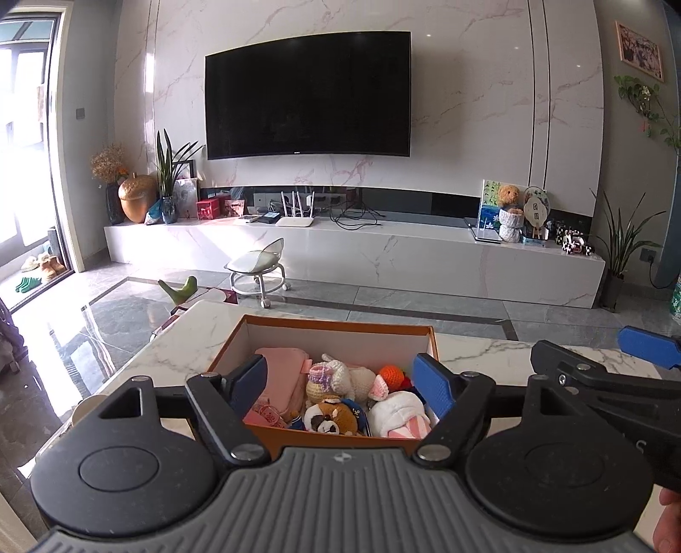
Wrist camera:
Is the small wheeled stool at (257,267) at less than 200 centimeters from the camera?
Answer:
yes
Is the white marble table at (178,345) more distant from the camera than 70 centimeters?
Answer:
no
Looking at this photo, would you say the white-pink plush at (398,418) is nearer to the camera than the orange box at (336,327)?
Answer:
yes
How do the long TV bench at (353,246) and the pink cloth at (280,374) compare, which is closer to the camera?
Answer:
The pink cloth, it seems.
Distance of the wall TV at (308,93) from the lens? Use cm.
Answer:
About 144.6 centimeters.
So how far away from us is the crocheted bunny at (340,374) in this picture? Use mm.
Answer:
Close to 411 millimeters.
